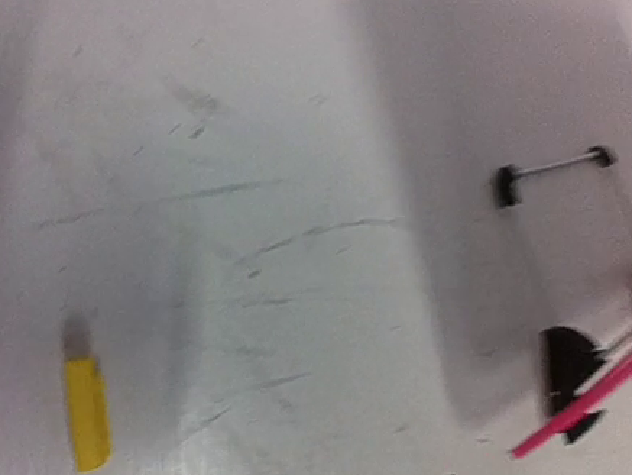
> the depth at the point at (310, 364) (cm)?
21.2
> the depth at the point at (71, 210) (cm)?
17.5
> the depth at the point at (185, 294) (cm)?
19.1
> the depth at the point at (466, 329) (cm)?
25.9
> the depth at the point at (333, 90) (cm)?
24.1
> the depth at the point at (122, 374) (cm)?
17.5
